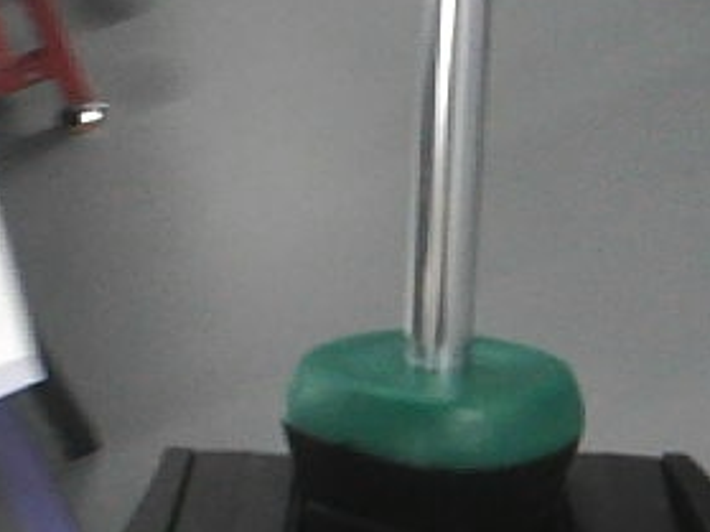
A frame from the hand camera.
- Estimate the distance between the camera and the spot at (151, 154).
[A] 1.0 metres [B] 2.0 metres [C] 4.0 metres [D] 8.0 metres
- B
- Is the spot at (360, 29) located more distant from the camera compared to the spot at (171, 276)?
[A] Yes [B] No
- A
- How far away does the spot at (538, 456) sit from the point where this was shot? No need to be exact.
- 0.1 metres.
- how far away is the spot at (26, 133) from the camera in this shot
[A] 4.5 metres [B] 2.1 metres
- B
